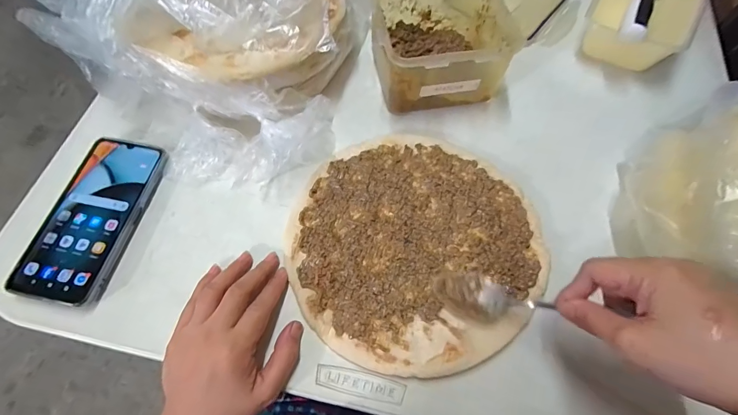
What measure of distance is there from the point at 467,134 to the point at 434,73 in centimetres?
8.3

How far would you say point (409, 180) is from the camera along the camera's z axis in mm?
373

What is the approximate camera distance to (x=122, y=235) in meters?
0.334

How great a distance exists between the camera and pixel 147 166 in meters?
0.364

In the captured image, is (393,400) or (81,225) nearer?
(393,400)

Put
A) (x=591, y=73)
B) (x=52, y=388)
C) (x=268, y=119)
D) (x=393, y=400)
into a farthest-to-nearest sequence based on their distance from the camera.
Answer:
(x=52, y=388) > (x=591, y=73) > (x=268, y=119) > (x=393, y=400)

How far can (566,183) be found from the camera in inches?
14.89

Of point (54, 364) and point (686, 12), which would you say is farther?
point (54, 364)

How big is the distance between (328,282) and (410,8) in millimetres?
348

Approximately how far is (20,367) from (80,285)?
956mm

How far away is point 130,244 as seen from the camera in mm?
342

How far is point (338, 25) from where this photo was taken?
38.7 centimetres

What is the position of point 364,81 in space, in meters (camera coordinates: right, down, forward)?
(-0.006, -0.158, 0.439)

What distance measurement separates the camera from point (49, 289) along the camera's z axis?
30.5 cm

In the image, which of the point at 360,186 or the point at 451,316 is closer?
the point at 451,316

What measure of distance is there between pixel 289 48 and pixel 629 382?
17.44 inches

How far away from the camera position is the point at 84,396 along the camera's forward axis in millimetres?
933

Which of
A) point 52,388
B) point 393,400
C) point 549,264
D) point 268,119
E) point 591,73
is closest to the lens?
point 393,400

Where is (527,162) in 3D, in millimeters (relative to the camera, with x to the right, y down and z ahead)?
(180, -51, 395)

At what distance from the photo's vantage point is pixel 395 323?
1.018ft

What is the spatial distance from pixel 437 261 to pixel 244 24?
294mm

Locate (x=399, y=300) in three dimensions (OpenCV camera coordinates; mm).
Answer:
(27, 85, 319)

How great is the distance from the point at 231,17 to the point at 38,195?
0.275 meters
